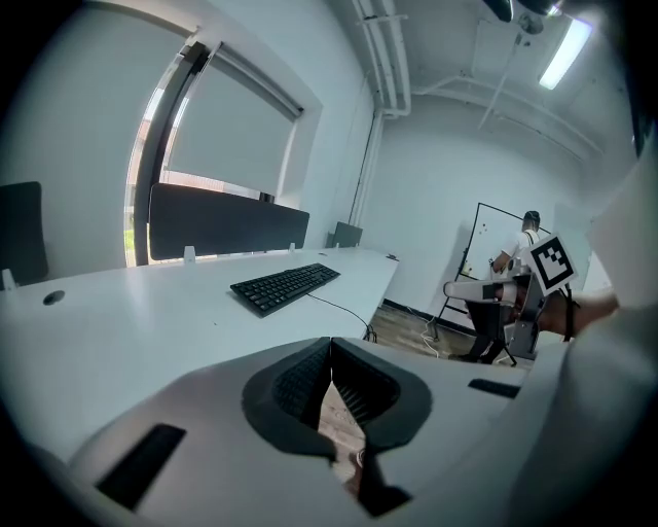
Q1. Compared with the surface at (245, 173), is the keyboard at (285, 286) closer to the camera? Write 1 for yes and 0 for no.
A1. 1

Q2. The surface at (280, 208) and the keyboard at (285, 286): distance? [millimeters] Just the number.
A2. 460

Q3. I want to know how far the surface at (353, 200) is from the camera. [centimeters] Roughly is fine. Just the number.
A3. 180

